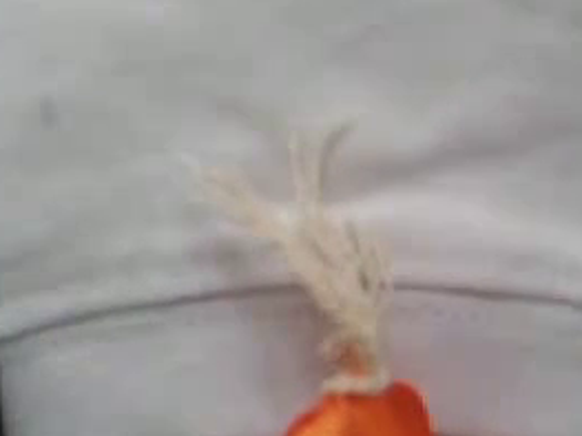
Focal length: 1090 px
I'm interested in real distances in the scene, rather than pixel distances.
I'd like to know the distance between the point at (273, 317) and the point at (144, 116). Answer: 25 millimetres.
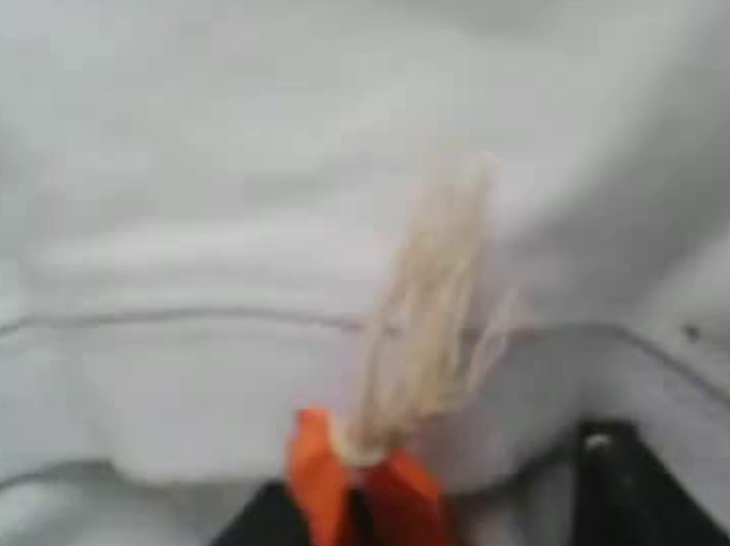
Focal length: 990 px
I'd like to know the distance between the ribbed collar @ (190, 403) and the point at (646, 434). Answer: 50 millimetres.
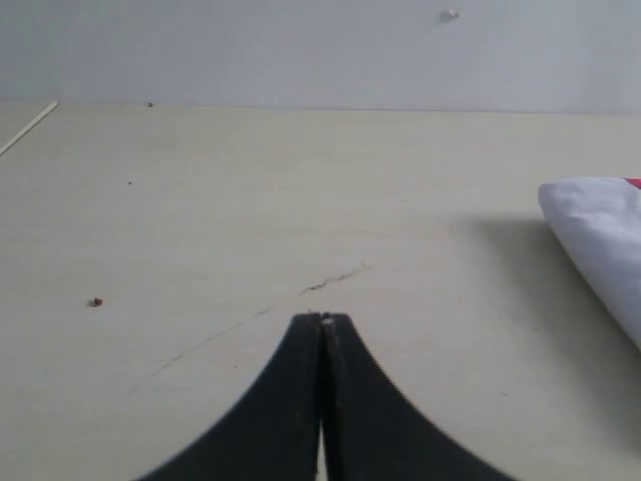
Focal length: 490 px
I'd like to know the distance between the thin crack @ (336, 280) and the point at (377, 298). Answer: 36 millimetres.
